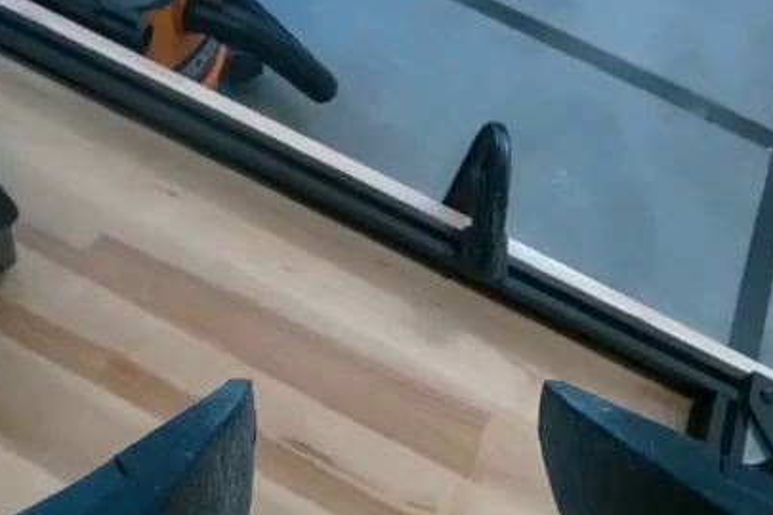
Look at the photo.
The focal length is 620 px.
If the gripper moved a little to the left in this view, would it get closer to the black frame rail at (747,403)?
No.

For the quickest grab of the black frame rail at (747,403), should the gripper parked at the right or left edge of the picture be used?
Right.

